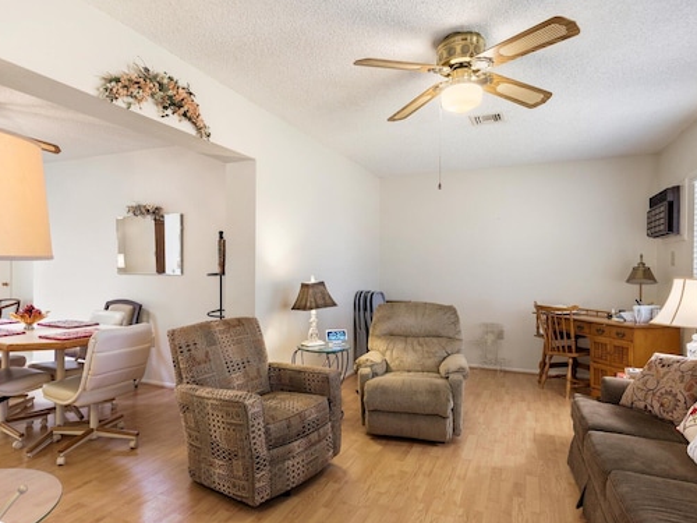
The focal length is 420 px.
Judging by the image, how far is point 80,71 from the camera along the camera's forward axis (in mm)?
2049

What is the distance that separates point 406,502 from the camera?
2.35 metres

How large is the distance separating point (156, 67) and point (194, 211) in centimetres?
219

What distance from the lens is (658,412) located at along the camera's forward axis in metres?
2.44

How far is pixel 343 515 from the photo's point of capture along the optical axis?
2202mm

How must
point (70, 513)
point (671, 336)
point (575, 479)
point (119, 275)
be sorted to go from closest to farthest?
point (70, 513) → point (575, 479) → point (671, 336) → point (119, 275)

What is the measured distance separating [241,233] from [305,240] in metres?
0.86

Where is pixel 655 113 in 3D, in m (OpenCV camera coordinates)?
(2.53, -1.22, 3.73)

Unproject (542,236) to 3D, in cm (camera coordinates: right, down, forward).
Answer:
(242, -30, 548)

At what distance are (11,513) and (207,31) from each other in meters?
2.38

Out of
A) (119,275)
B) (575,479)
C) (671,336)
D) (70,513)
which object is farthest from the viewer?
(119,275)

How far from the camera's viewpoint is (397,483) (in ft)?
8.42

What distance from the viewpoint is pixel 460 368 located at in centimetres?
327

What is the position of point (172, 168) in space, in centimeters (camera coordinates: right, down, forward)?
(-197, -103, 462)

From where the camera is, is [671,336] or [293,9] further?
[671,336]

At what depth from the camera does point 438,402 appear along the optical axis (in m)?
3.05

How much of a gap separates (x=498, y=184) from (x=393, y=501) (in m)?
4.37

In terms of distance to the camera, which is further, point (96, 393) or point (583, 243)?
point (583, 243)

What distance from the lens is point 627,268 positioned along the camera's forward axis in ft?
16.9

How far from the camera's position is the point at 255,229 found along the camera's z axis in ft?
11.2

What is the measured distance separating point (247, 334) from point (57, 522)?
1425 millimetres

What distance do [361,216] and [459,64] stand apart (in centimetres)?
322

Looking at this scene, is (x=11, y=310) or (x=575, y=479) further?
(x=11, y=310)
